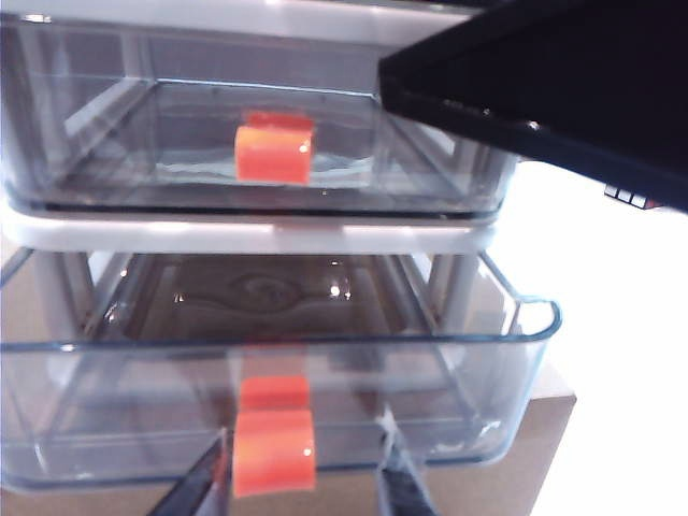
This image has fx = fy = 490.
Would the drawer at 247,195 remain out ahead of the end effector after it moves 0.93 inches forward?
Yep.

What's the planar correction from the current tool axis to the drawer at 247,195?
Left: 0.6 inches, up: 1.6 inches.

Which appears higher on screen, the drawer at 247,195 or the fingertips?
The drawer at 247,195.

